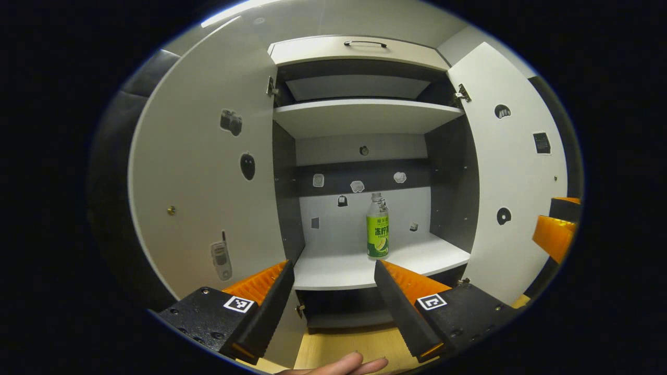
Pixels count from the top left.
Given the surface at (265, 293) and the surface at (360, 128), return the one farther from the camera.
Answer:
The surface at (360, 128)
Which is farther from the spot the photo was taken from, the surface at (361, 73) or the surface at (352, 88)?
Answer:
The surface at (352, 88)
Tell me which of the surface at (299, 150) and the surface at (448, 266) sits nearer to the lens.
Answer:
The surface at (448, 266)
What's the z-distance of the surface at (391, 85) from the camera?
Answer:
About 43.8 cm
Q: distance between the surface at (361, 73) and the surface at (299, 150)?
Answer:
About 35.6 cm
